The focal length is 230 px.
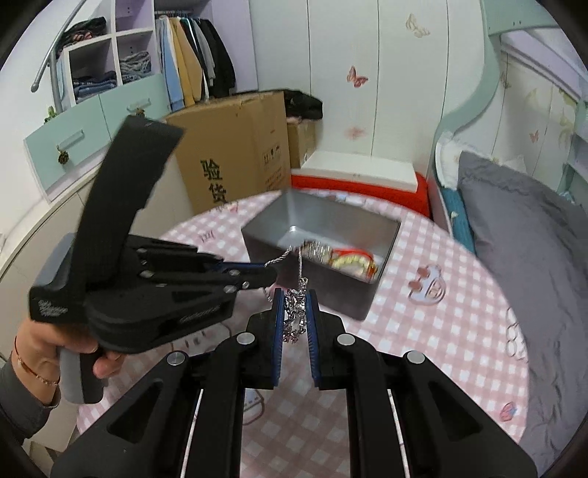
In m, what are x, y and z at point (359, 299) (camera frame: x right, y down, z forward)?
(0.058, 0.052, 0.188)

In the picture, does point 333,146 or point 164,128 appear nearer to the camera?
point 164,128

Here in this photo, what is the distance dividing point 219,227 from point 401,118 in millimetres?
1243

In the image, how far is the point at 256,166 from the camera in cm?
82.2

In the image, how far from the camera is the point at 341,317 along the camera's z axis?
217 mm

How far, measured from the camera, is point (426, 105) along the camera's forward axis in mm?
952

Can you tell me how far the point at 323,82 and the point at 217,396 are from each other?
1.43 meters

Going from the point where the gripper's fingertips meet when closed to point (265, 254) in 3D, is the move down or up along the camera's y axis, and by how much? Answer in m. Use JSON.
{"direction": "up", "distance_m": 0.022}

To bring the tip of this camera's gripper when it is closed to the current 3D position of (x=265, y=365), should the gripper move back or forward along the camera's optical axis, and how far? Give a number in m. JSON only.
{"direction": "back", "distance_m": 0.060}

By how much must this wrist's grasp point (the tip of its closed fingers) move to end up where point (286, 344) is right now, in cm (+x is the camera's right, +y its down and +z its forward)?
(-0.7, 6.2, 7.1)

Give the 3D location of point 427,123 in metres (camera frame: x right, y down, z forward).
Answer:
(0.770, -0.673, 1.018)

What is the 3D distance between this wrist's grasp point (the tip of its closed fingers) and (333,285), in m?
0.07

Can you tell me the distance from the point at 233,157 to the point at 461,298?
834mm

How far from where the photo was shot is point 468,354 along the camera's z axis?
160 mm

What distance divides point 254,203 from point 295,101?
86.1cm

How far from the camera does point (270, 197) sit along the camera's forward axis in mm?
391

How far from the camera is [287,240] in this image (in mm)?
305

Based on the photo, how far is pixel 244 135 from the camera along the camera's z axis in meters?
0.73

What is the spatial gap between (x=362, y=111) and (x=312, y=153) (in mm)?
412

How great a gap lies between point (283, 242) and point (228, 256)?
0.245ft

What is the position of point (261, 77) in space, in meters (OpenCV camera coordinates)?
(-0.205, -1.032, 1.161)

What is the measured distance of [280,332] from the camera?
0.283 feet

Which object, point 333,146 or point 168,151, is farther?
point 333,146

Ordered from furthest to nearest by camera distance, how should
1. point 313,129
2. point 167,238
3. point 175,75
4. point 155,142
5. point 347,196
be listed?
point 313,129
point 175,75
point 347,196
point 167,238
point 155,142

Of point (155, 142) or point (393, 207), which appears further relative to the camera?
point (393, 207)

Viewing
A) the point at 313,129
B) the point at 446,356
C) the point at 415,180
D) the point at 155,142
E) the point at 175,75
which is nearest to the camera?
the point at 155,142

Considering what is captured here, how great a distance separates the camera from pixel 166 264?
146 millimetres
